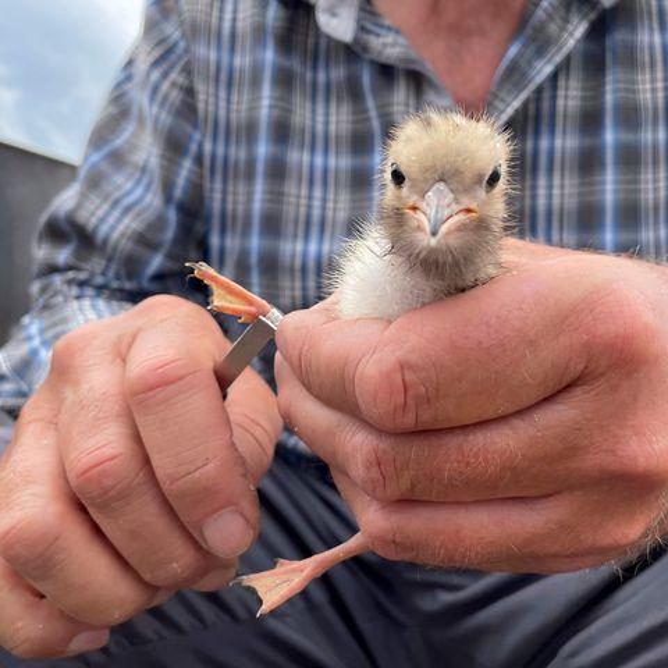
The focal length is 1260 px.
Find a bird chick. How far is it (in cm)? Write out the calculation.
Position in the image: (404, 260)
Edges: (262, 611), (471, 118)
Span in pixels = sqrt((471 - 262)^2 + (611 - 118)^2) = 535 px
Actual span ≈ 13.2 cm
Depth = focal length * actual span / span in pixels = 1260 * 13.2 / 535 = 31.1 cm
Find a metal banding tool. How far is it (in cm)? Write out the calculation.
Position in the image: (247, 348)
Edges: (219, 384), (279, 311)
Span in pixels = sqrt((279 - 219)^2 + (384 - 311)^2) = 94 px
Actual span ≈ 2.6 cm
Depth = focal length * actual span / span in pixels = 1260 * 2.6 / 94 = 34.9 cm
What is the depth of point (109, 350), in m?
0.374
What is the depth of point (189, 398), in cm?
33.2
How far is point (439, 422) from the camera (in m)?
0.285
